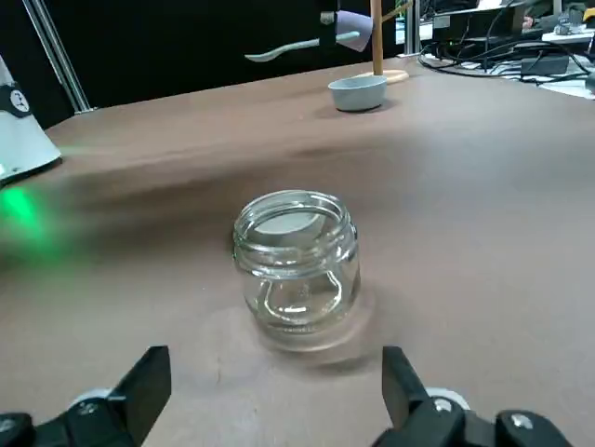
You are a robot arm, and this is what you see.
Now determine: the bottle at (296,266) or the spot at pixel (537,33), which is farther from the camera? The spot at pixel (537,33)
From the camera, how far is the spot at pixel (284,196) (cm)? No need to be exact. 30 cm
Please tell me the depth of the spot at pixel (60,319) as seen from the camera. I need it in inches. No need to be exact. 11 in
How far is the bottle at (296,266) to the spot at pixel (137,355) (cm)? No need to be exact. 12 cm
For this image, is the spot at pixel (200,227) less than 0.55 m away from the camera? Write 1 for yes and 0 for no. 1
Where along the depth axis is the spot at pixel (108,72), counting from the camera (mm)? 1185 mm
